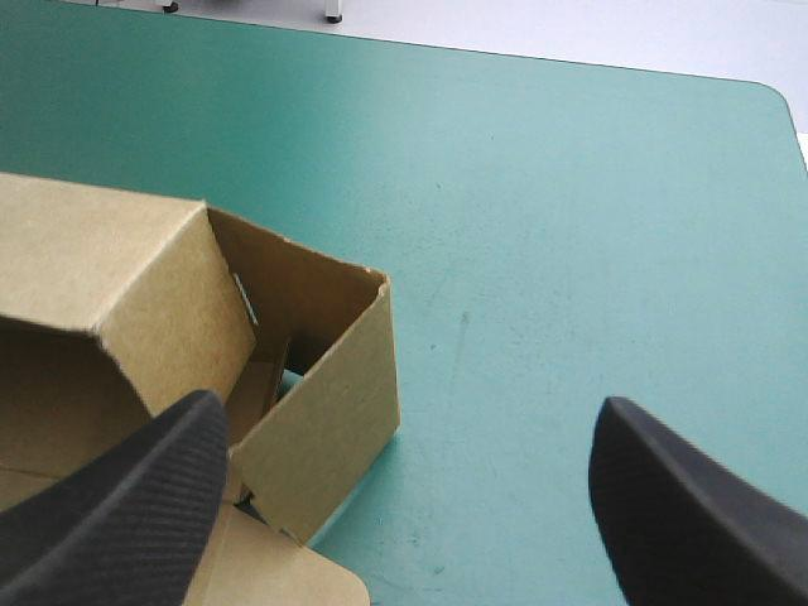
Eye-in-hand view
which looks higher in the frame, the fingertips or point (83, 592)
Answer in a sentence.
The fingertips are higher in the frame.
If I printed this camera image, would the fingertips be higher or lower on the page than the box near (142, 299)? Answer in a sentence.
The fingertips are lower in the camera image.
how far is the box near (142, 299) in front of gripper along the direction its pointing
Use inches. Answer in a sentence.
Counting only the direction the gripper points, the box is ahead of the jaw tips by 7.0 inches.
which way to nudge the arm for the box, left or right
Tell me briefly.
The box lies to the gripper's left.
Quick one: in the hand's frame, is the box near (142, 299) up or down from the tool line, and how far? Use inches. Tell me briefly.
It's 1.9 inches down.
